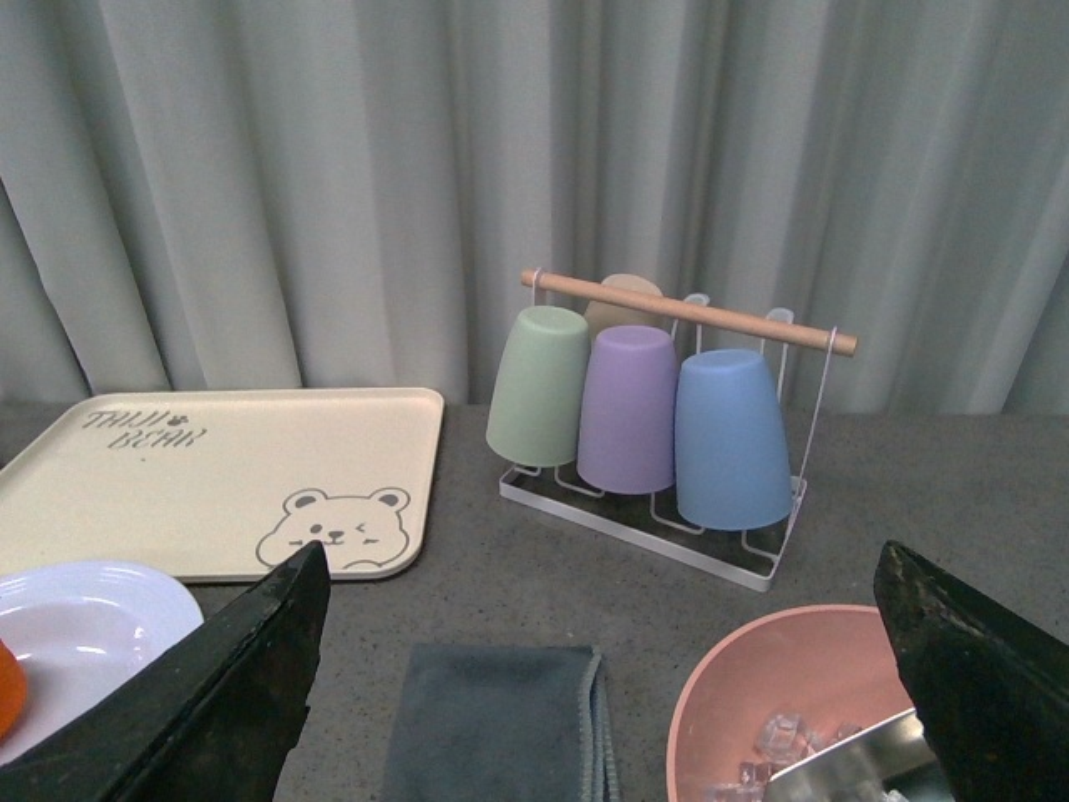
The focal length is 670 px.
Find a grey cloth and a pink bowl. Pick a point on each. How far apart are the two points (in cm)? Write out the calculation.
Grey cloth: at (495, 722), depth ≈ 37.9 cm
Pink bowl: at (819, 660), depth ≈ 33.7 cm
Offset in the image plane ≈ 17.6 cm
Depth offset = 37.9 - 33.7 = 4.2 cm
Total distance = √(offset in the image plane² + depth offset²) = √(17.6² + 4.2²) = 18.1 cm
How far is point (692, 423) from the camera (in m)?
0.440
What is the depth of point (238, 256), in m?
0.636
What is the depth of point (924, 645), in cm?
8.8
